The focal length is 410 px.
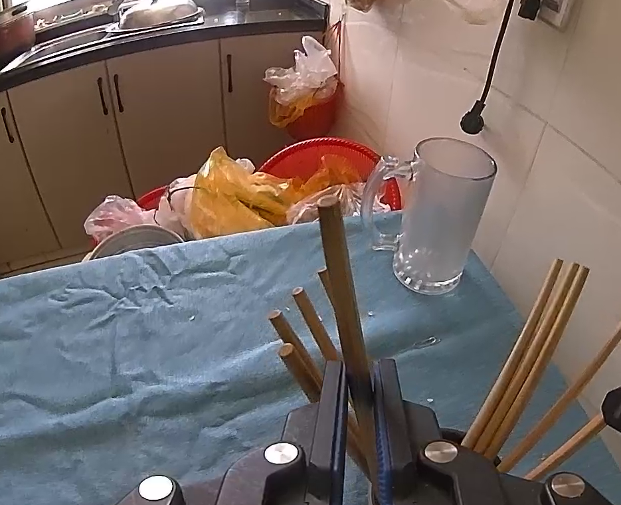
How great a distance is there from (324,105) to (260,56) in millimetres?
290

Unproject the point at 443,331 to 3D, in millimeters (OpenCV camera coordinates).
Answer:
(133, 80, 390)

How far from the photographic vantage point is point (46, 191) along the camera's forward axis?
1261 millimetres

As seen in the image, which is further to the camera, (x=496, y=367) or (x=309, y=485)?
(x=496, y=367)

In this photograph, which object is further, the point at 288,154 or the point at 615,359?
the point at 288,154

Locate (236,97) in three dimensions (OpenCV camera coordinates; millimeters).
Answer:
(-253, -511, 1273)

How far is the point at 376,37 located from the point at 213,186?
0.53m

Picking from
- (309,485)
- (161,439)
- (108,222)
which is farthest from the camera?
(108,222)

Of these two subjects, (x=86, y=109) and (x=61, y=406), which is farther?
(x=86, y=109)

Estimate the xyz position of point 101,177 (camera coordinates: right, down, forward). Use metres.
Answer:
(-0.752, -0.270, 1.308)

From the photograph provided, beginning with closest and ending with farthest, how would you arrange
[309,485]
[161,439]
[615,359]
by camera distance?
[309,485] < [161,439] < [615,359]

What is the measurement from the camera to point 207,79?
1204mm

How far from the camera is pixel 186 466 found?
287 millimetres

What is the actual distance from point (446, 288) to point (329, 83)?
85.0 centimetres

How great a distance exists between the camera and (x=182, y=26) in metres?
1.12

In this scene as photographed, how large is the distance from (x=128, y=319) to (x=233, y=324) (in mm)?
115

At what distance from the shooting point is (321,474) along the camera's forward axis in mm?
70

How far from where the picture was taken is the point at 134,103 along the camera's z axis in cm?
118.2

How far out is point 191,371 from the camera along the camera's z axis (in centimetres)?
35.3

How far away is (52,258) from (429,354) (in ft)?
5.22

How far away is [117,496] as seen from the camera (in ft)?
0.85

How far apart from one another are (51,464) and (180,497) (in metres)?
0.32

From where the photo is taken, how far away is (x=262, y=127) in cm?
137.0
